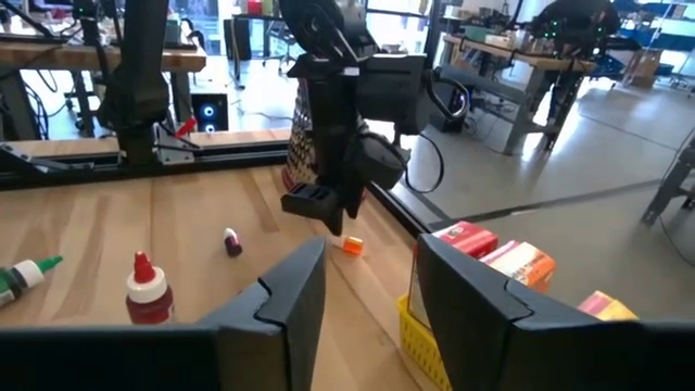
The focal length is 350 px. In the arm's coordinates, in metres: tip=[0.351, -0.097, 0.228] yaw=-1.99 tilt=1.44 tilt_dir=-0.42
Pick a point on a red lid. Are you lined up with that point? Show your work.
Red lid: pixel (143, 269)
Going straight down, the gripper lands: below the picture
Gap right in the picture ≈ -0.158 m
Gap up in the picture ≈ 0.122 m
Picture right, in the arm's axes = (cos(yaw), sin(yaw)) = (cos(-1.99), sin(-1.99)) = (-0.407, -0.913)
Picture up, in the arm's axes = (-sin(yaw), cos(yaw)) = (0.913, -0.407)
Move = gap right × picture right + gap up × picture up = -0.158 × (-0.407, -0.913) + 0.122 × (0.913, -0.407) = (0.176, 0.095) m
Target = tip + move = (0.351, -0.097) + (0.176, 0.095) = (0.527, -0.002) m
Length of the move = √(0.176² + 0.095²) = 0.200 m
Lined up (within 0.02 m)? 0.200 ≥ 0.02, so no
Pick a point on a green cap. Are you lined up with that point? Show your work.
Green cap: pixel (49, 262)
Going straight down, the gripper lands: below the picture
Gap right in the picture ≈ -0.318 m
Gap up in the picture ≈ 0.208 m
Picture right, in the arm's axes = (cos(yaw), sin(yaw)) = (cos(-1.99), sin(-1.99)) = (-0.407, -0.913)
Picture up, in the arm's axes = (-sin(yaw), cos(yaw)) = (0.913, -0.407)
Move = gap right × picture right + gap up × picture up = -0.318 × (-0.407, -0.913) + 0.208 × (0.913, -0.407) = (0.319, 0.206) m
Target = tip + move = (0.351, -0.097) + (0.319, 0.206) = (0.670, 0.109) m
Length of the move = √(0.319² + 0.206²) = 0.380 m
Lined up (within 0.02 m)? 0.380 ≥ 0.02, so no
